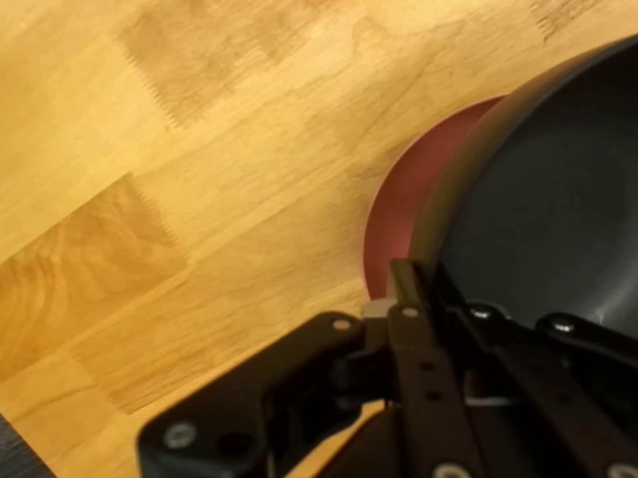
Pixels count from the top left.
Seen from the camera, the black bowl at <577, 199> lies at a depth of 205 millimeters.
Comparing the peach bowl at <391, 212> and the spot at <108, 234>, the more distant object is the spot at <108, 234>.
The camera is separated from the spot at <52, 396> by 402 millimeters.
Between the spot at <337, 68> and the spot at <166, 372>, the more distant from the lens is the spot at <166, 372>.
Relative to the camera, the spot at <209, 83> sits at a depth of 314 millimeters.
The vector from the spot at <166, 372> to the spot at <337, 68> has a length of 259 millimeters.
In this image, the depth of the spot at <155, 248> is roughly 352 millimeters.
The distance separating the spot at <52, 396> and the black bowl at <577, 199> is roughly 409 millimeters.
